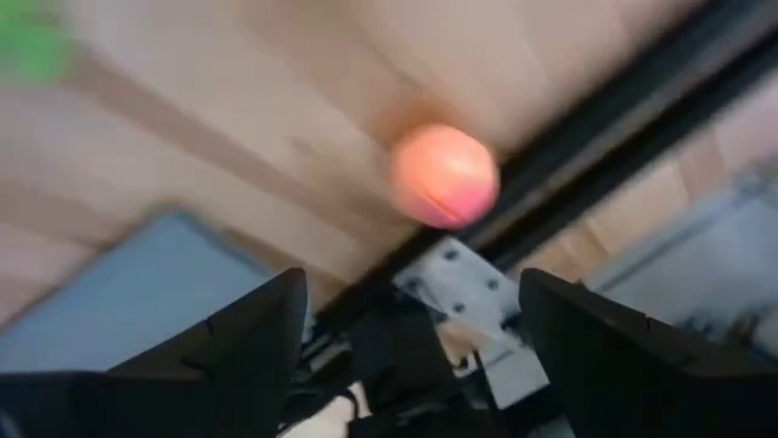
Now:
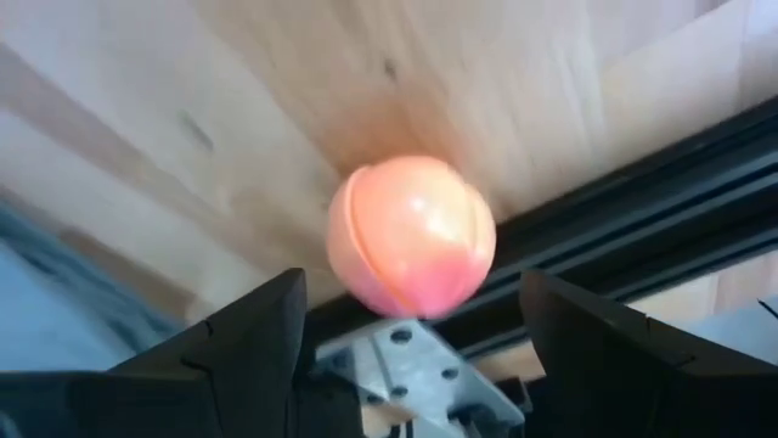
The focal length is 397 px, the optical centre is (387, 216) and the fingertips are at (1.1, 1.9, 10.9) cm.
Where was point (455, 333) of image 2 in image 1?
[489, 250]
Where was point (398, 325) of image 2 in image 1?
[448, 248]
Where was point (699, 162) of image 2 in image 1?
[618, 82]
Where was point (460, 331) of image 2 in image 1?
[492, 248]
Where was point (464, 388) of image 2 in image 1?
[507, 297]
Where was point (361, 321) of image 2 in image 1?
[422, 250]
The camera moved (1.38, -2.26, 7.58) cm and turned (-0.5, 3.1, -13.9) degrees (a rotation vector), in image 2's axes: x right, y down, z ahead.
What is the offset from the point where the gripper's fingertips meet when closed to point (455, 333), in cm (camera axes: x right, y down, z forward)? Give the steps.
Match in image 1: (489, 250)
Lens distortion: small
Without the rotation = (489, 250) rotated by (0.5, -3.1, 13.9) degrees = (456, 267)
Shift in y = 267 − 333 = -66 px
Pixels from centre = 267 − 216 = 51 px
Depth = (focal length × move down − pixels from centre × move ahead) ÷ shift = (397 × (-2.26) − 51 × 7.58) ÷ (-66) = (-897.22 − 386.58) ÷ (-66) = -1283.8 ÷ (-66) = 19.5 cm
Right of the camera = (x − centre x) × depth ÷ focal length = (455 − 387) × 19.5 ÷ 397 = 3.3 cm
Down from the camera = (y − centre y) × depth ÷ focal length = (333 − 216) × 19.5 ÷ 397 = 5.7 cm
Offset = (right, down, depth) − fingertips = (3.3, 5.7, 19.5) − (1.1, 1.9, 10.9) = (2.2, 3.8, 8.6) cm
Between the fingers? no
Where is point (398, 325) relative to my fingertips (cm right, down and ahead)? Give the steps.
Match in image 1: (448, 248)
Lens distortion: small
Without the rotation = (448, 248) rotated by (0.5, -3.1, 13.9) degrees = (417, 255)
Shift in y = 255 − 325 = -70 px
Pixels from centre = 255 − 216 = 39 px
Depth = (focal length × move down − pixels from centre × move ahead) ÷ shift = (397 × (-2.26) − 39 × 7.58) ÷ (-70) = (-897.22 − 295.62) ÷ (-70) = -1192.84 ÷ (-70) = 17.0 cm
Right of the camera = (x − centre x) × depth ÷ focal length = (398 − 387) × 17.0 ÷ 397 = 0.5 cm
Down from the camera = (y − centre y) × depth ÷ focal length = (325 − 216) × 17.0 ÷ 397 = 4.7 cm
Offset = (right, down, depth) − fingertips = (0.5, 4.7, 17.0) − (1.1, 1.9, 10.9) = (-0.6, 2.8, 6.1) cm
Between the fingers? no
